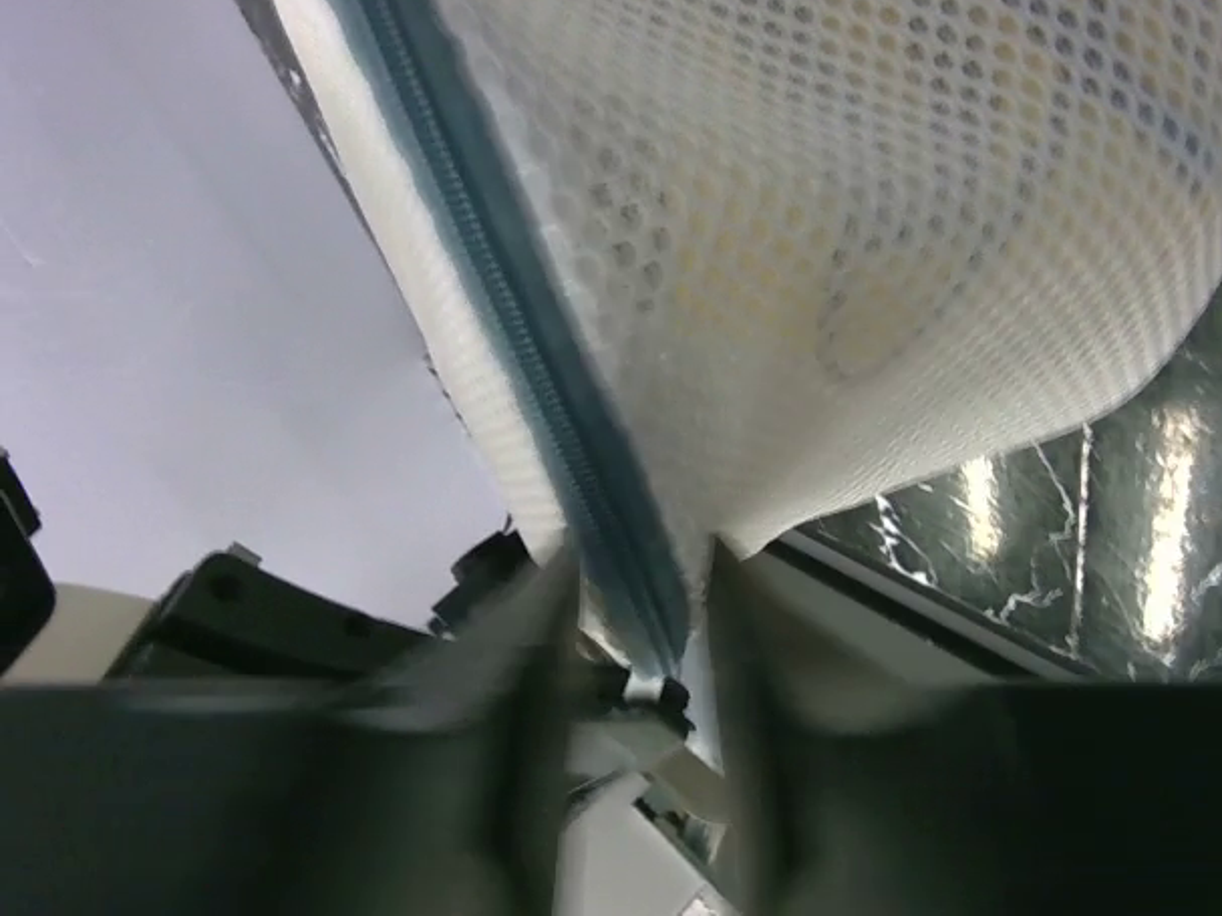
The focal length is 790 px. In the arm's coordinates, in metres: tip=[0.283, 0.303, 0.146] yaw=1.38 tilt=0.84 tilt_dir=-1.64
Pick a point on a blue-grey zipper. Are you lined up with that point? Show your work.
Blue-grey zipper: at (435, 115)
Where the gripper would land if lowered vertically: (1034, 222)
Gap right in the image ~ -0.033 m
Gap up in the image ~ 0.076 m
Image right, in the arm's axes = (cos(yaw), sin(yaw)) = (cos(1.38), sin(1.38)) = (0.190, 0.982)
Image up, in the arm's axes = (-sin(yaw), cos(yaw)) = (-0.982, 0.190)
Move = gap right * image right + gap up * image up = -0.033 * (0.190, 0.982) + 0.076 * (-0.982, 0.190) = (-0.081, -0.018) m
Target = tip + move = (0.283, 0.303) + (-0.081, -0.018) = (0.202, 0.285) m
Distance to move = sqrt((-0.081)**2 + (-0.018)**2) = 0.083 m
Lined up (within 0.02 m)? 0.083 >= 0.02, so no
